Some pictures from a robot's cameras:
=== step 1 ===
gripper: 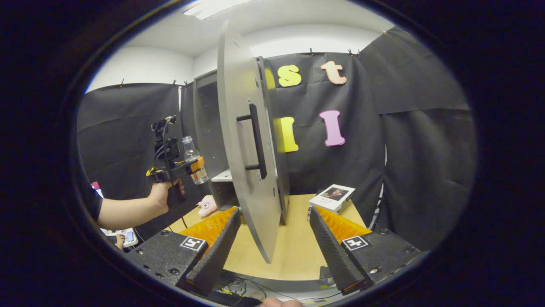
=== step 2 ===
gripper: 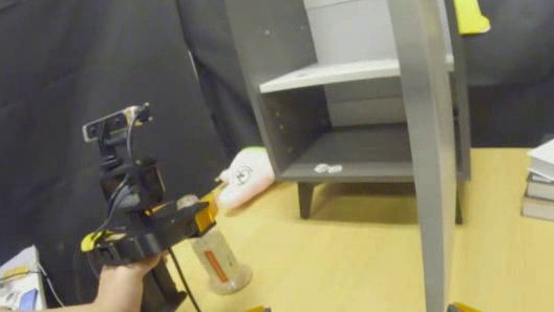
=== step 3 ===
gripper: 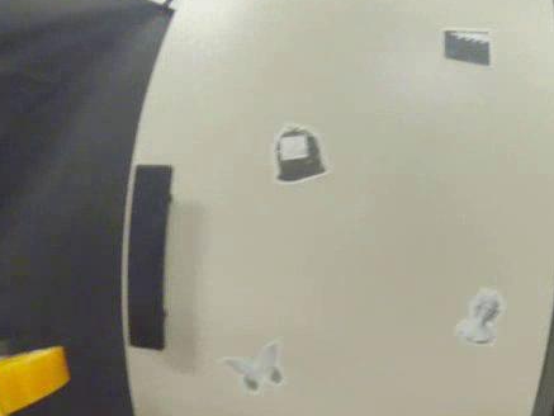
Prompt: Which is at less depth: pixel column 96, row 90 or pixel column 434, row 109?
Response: Pixel column 434, row 109

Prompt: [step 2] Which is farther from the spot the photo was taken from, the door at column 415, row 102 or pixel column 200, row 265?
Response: Pixel column 200, row 265

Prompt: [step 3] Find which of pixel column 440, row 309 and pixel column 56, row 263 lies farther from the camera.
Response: Pixel column 56, row 263

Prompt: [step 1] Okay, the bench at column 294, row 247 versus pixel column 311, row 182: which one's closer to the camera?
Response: The bench at column 294, row 247

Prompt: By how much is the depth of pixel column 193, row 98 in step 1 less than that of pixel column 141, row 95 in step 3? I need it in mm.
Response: 458 millimeters

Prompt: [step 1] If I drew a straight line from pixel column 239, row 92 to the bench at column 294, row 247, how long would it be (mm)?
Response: 635 millimeters

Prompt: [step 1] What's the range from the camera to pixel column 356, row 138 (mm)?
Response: 818 millimeters

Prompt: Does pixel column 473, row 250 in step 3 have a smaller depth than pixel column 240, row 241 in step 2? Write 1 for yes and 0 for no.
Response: 1

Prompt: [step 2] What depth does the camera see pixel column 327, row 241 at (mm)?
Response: 588 millimeters

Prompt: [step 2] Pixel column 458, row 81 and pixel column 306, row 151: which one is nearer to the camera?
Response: Pixel column 458, row 81

